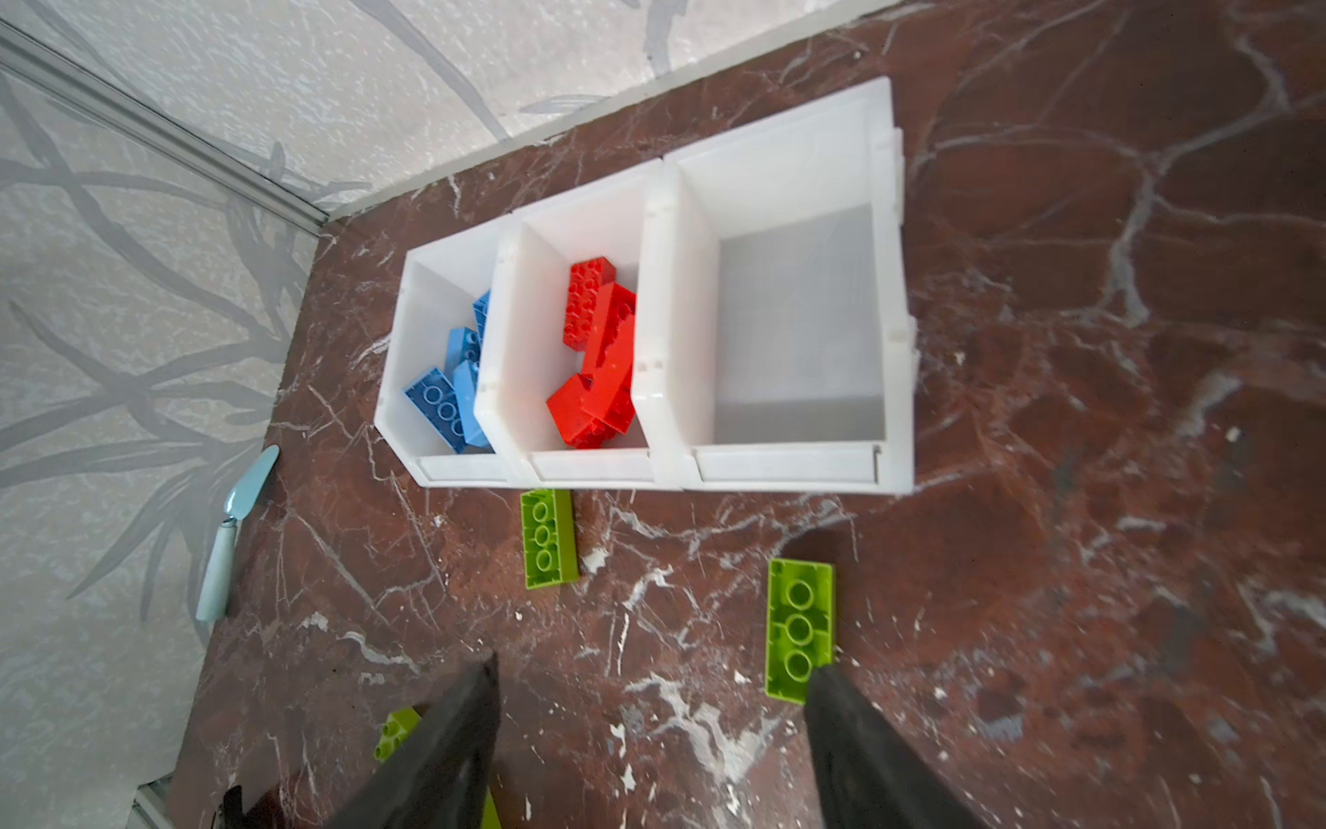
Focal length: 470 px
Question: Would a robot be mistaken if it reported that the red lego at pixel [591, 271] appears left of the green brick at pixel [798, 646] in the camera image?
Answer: no

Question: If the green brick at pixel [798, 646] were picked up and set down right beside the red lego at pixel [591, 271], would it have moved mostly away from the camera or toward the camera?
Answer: away from the camera

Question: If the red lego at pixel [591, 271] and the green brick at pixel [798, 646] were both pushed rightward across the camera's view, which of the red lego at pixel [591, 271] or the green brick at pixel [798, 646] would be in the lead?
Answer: the green brick

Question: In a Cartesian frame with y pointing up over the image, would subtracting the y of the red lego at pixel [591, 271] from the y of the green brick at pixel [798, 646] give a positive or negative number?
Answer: negative

